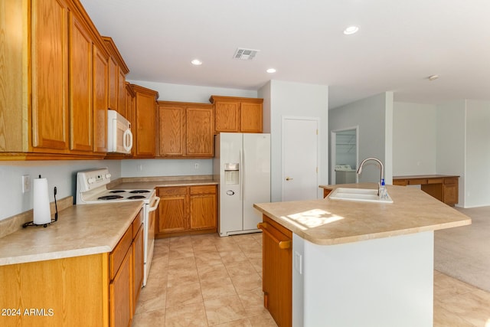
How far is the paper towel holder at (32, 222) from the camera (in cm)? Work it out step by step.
Edges: (56, 187), (22, 227)
True size ≈ 34.1 cm
Apparent size = √((56 − 22)² + (227 − 187)²) = 52 px
Focal length ≈ 230 px
Depth = focal length × true size ÷ apparent size = 230 × 34.1 ÷ 52 = 150.8 cm
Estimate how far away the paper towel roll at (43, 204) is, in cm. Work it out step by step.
Edges: (42, 177), (41, 225)
True size ≈ 30.6 cm
Apparent size = √((42 − 41)² + (225 − 177)²) = 48 px
Depth = focal length × true size ÷ apparent size = 230 × 30.6 ÷ 48 = 146.6 cm
